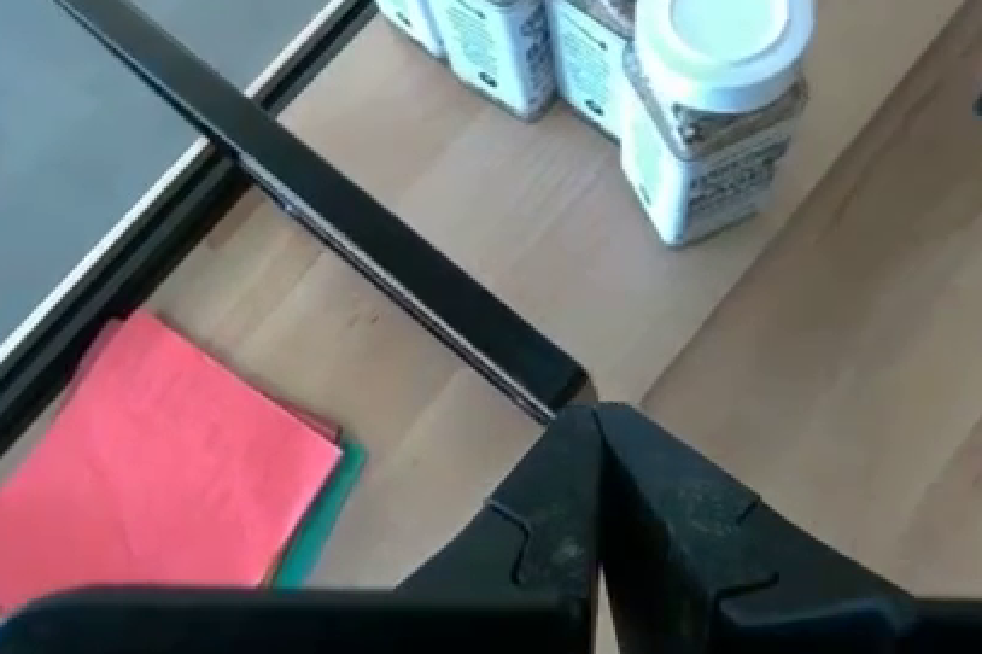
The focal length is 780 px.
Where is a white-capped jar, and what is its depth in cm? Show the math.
Position in the image: (727, 1)
Edges: (625, 89), (808, 102)
Size in the image = √((808 - 625)² + (102 - 89)²) = 183 px
Physical size ≈ 5.1 cm
Distance from the camera = focal length × physical size / size in the image = 780 × 5.1 / 183 = 21.7 cm
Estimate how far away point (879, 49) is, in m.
0.30
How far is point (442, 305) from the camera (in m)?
0.15
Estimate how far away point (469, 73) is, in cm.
31.1
